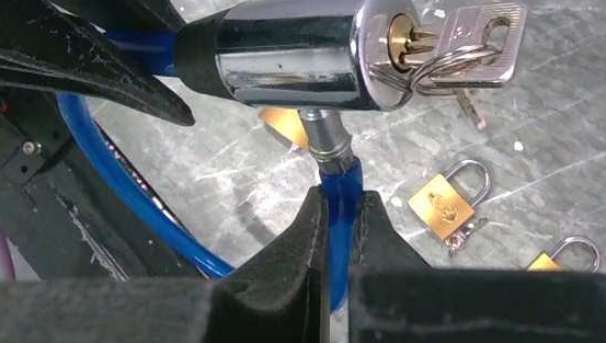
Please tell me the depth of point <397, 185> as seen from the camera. The depth is 13.5 inches.
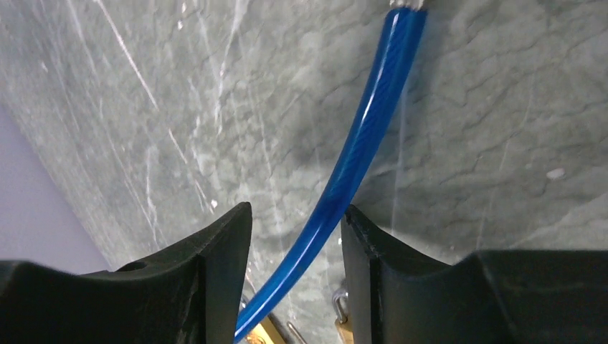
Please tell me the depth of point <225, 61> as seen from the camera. The depth is 6.2 inches.
